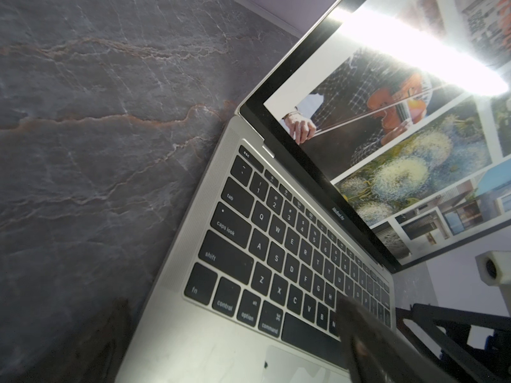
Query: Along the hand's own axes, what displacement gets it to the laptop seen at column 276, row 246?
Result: 1.5 in to the right, then 0.8 in down, then 2.5 in forward
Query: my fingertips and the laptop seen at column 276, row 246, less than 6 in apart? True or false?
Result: true
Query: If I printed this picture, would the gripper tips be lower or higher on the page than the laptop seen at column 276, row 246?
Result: lower
